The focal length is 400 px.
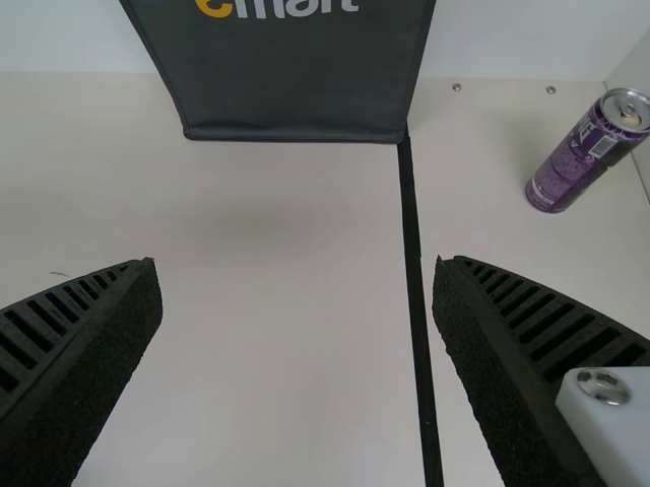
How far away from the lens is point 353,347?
42.5 cm

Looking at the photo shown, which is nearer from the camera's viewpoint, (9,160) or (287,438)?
(287,438)

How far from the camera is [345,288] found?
45.2 centimetres

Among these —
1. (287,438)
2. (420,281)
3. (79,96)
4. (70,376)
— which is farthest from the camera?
(79,96)

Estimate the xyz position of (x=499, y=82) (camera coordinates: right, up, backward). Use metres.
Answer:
(0.257, 0.238, -0.586)

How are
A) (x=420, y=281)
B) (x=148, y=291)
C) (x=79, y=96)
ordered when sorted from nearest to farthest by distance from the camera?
(x=148, y=291) → (x=420, y=281) → (x=79, y=96)

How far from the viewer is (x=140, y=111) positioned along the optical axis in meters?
0.550

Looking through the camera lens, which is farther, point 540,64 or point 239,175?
point 540,64

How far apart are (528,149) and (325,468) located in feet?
1.535

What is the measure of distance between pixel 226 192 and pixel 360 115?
0.192 meters

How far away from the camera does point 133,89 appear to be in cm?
56.5

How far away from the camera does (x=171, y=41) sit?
39.6 centimetres

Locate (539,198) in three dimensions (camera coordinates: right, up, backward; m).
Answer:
(0.261, 0.055, -0.484)

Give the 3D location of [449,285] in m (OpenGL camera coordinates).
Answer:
(0.031, -0.011, -0.102)

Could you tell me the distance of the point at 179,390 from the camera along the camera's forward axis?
0.402 metres

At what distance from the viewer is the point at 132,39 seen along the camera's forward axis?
531 mm

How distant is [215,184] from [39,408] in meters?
0.462

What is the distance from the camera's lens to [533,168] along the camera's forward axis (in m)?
0.525

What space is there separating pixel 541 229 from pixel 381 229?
0.199 metres

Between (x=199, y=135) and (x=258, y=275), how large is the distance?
0.689ft

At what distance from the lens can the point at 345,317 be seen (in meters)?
0.438

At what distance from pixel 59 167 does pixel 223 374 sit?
0.348 metres

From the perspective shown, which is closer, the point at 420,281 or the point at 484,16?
the point at 420,281
